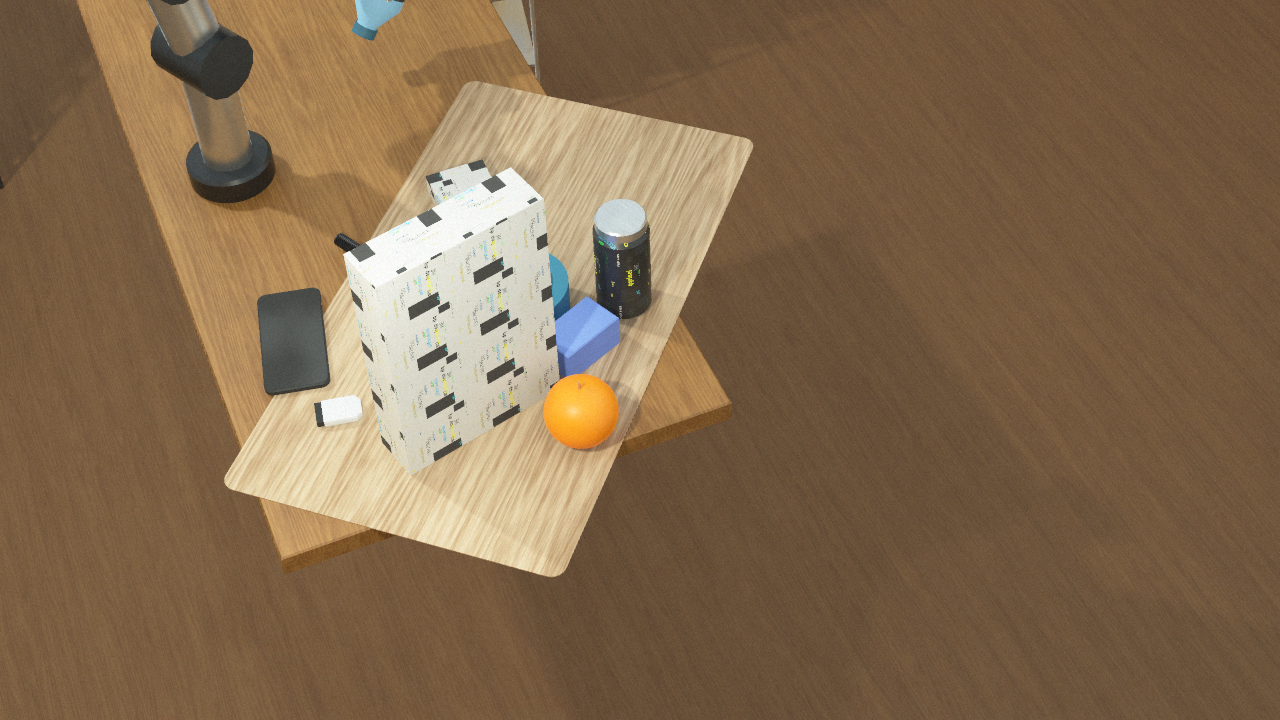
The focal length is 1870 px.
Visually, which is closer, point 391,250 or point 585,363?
point 391,250

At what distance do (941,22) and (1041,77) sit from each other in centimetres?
25.0

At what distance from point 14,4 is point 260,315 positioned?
2120mm

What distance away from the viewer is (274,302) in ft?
6.935

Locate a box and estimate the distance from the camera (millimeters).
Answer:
[457,318], 1844 millimeters

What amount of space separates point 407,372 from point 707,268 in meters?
1.555

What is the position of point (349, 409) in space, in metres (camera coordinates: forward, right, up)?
(2.004, -0.312, -0.053)

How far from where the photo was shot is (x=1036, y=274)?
3322mm

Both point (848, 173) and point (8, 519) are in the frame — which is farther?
point (848, 173)

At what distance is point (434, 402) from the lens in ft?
6.247

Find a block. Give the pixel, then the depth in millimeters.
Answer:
[584, 336], 2023 millimeters

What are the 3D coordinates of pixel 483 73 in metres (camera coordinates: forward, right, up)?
(2.381, -0.200, 0.366)

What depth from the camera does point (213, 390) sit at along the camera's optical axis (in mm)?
3190

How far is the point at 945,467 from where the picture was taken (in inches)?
119.82

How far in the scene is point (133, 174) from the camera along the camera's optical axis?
355.0cm

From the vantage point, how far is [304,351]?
206.4 centimetres

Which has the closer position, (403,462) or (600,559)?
(403,462)

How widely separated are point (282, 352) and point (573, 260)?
13.73 inches

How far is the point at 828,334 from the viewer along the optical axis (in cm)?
324.0
